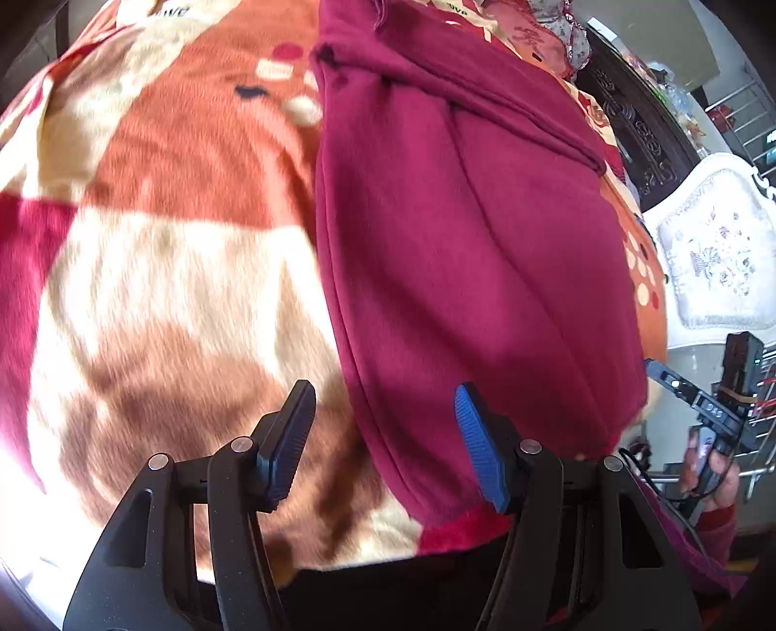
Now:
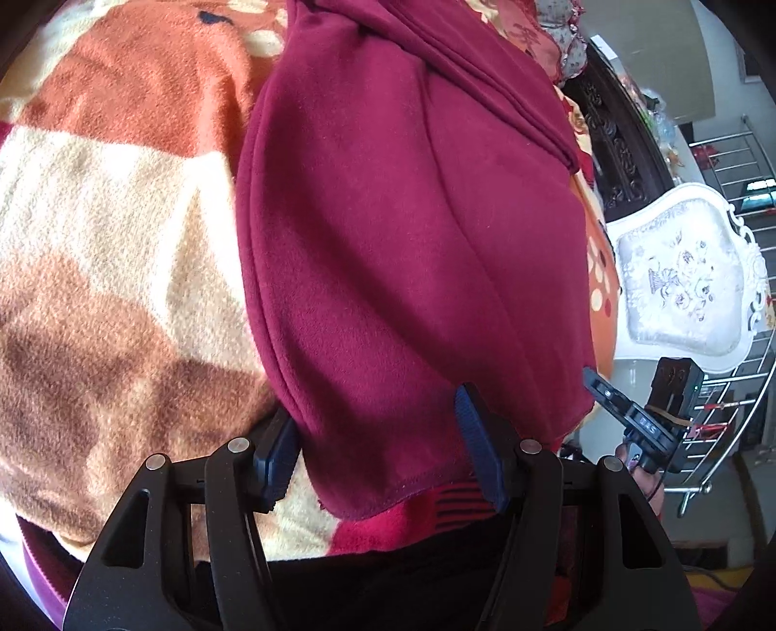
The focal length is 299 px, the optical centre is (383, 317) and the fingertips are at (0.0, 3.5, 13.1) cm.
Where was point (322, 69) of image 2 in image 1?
[363, 131]
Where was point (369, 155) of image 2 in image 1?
[421, 208]
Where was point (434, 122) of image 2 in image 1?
[469, 162]
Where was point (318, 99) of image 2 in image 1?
[368, 164]
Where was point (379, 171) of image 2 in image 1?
[432, 222]
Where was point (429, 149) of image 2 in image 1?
[470, 190]
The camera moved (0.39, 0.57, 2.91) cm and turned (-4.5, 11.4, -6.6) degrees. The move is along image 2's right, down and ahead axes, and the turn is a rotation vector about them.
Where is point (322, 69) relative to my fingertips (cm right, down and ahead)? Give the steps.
In image 1: (363, 131)
Lens distortion: too large to triangulate
Depth by eye ≈ 12.2 cm
Right of the camera ≈ -3.4 cm
Down from the camera ≈ -13.9 cm
Offset = (right, down, depth) - fingertips = (-3.4, -13.9, 12.2) - (0.0, 3.5, 13.1) = (-3.4, -17.4, -0.9) cm
Between the fingers? no
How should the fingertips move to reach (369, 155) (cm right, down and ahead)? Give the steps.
In image 1: (421, 208)
Lens distortion: too large to triangulate
Depth by eye ≈ 13.6 cm
Right of the camera ≈ -0.7 cm
Down from the camera ≈ -8.2 cm
Offset = (right, down, depth) - fingertips = (-0.7, -8.2, 13.6) - (0.0, 3.5, 13.1) = (-0.7, -11.7, 0.5) cm
Between the fingers? no
